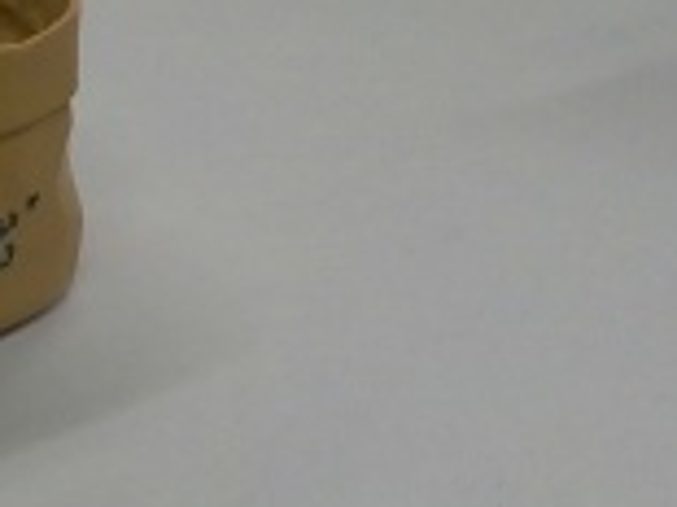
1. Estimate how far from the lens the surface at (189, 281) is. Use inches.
~9.8 inches
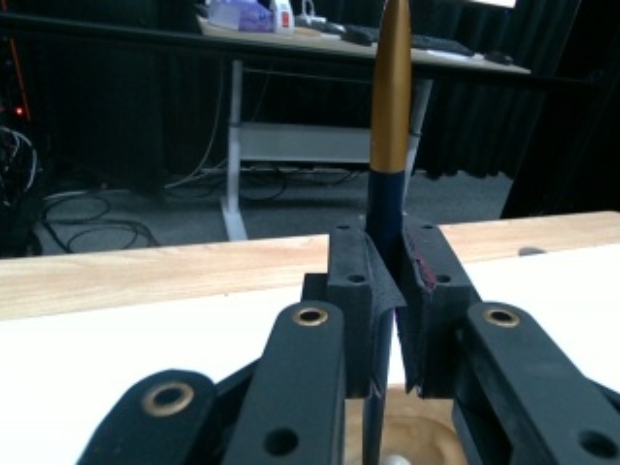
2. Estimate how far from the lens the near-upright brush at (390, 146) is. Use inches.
~3.8 inches
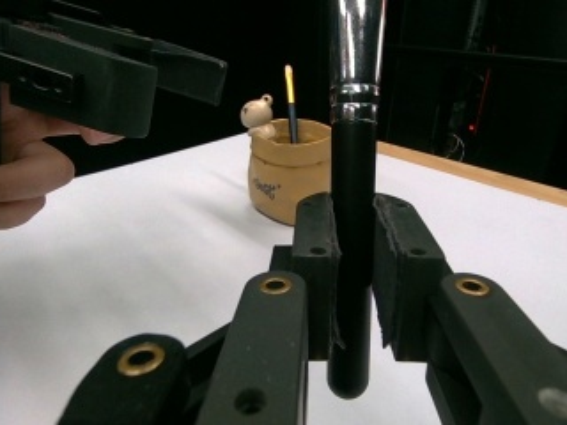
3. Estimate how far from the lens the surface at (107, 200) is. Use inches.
~15.7 inches
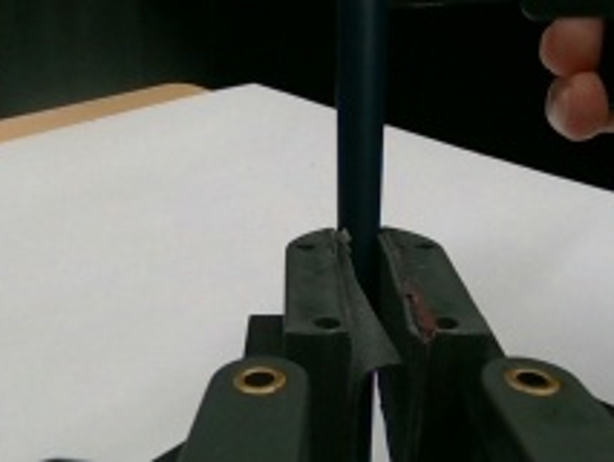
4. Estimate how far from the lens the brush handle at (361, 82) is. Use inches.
~3.4 inches
